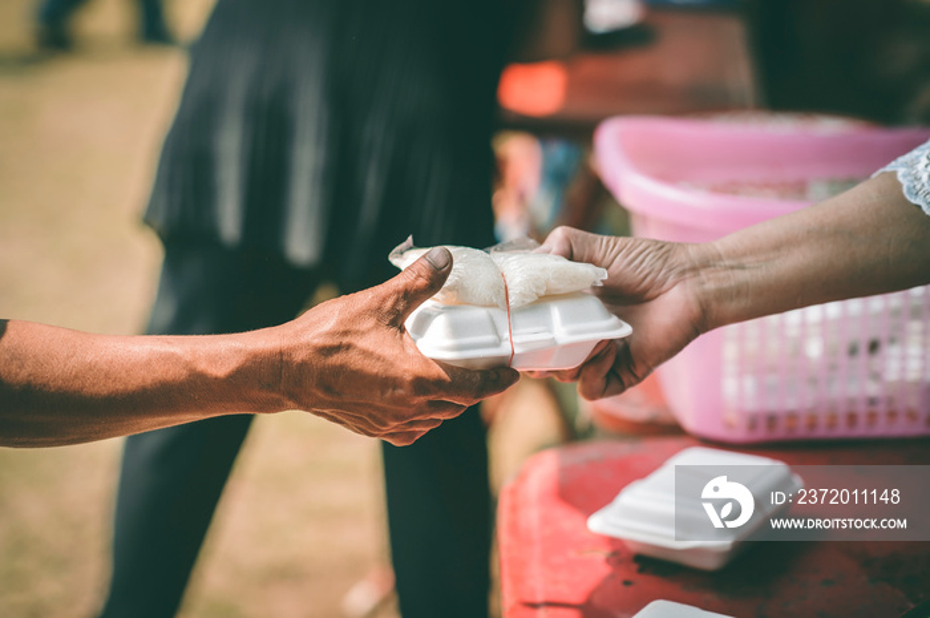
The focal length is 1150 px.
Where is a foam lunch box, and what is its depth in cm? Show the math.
Position in the image: (516, 332)
Edges: (412, 335), (630, 330)
Span in pixels = √((630 − 412)² + (335 − 330)²) = 218 px
Actual span ≈ 16.5 cm
Distance = focal length × actual span / span in pixels = 1150 × 16.5 / 218 = 87.0 cm
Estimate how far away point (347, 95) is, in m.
1.124
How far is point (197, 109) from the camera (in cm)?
113.0
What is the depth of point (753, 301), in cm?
103.6
